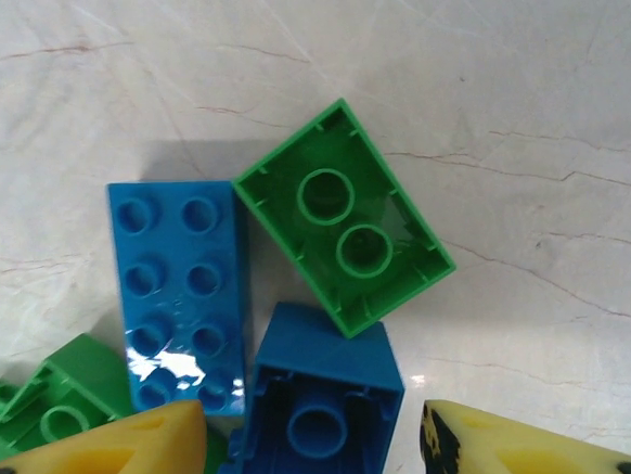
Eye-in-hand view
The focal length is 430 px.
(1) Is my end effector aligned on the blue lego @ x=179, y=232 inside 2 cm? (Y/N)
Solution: N.
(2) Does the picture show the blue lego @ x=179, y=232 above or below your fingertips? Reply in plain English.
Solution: In the picture, the blue lego @ x=179, y=232 is above the fingertips.
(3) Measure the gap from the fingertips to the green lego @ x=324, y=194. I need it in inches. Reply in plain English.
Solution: Straight-line range from the fingertips to the green lego @ x=324, y=194: 2.1 in.
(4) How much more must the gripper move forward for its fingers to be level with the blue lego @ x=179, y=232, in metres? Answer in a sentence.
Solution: The axial distance from the jaws to the blue lego @ x=179, y=232 is 0.030 m.
